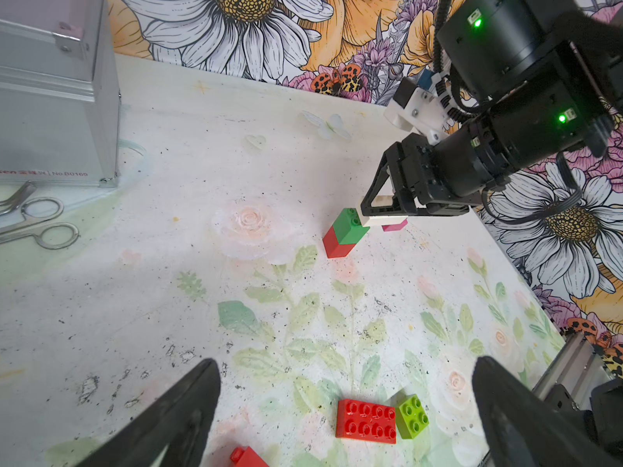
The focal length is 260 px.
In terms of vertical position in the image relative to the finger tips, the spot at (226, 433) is further down.
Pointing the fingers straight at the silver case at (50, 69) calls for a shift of 9 inches to the left and 4 inches up.
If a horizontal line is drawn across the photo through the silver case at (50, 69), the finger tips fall below it.
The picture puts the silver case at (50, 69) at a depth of 8 inches.
